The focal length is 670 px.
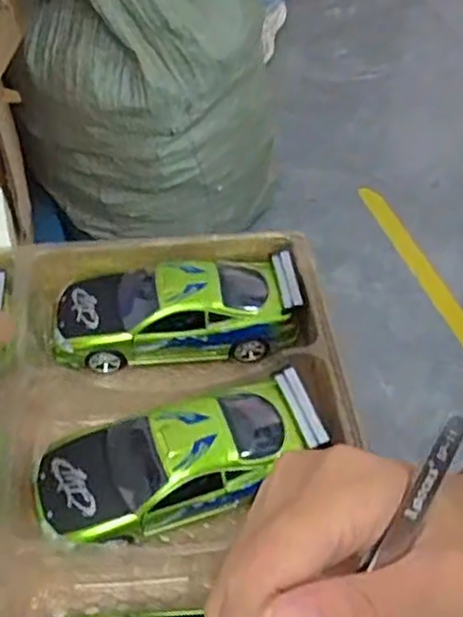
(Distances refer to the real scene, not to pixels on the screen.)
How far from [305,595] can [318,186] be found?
139.8 cm

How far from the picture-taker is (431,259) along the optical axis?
140.5 cm

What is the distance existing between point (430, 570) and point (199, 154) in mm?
960

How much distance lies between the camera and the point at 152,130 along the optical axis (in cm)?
103.0

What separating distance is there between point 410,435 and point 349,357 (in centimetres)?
17.1

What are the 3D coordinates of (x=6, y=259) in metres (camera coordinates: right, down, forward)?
(-0.122, -0.027, 0.356)

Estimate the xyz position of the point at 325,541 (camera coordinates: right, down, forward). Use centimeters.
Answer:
(2.5, 6.3, 18.5)

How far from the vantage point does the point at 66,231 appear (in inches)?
49.05

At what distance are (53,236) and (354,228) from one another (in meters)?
0.627

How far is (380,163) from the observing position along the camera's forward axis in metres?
1.594

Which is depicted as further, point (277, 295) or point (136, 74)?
point (136, 74)

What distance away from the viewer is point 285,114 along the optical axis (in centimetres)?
154.2

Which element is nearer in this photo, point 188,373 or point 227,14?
point 188,373

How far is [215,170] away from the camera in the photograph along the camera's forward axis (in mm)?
1144

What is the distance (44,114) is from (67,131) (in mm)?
42

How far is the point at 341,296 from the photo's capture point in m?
1.346

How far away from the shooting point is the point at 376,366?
4.007 ft

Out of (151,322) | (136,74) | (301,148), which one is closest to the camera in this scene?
(151,322)

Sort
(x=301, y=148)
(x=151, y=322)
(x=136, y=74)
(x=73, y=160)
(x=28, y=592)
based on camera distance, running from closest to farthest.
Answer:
(x=28, y=592) → (x=151, y=322) → (x=136, y=74) → (x=73, y=160) → (x=301, y=148)

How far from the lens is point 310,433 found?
301mm

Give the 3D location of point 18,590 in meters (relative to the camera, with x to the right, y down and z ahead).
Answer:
(-0.093, 0.123, 0.284)

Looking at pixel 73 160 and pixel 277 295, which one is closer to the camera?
pixel 277 295

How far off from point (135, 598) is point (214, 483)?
0.062 m
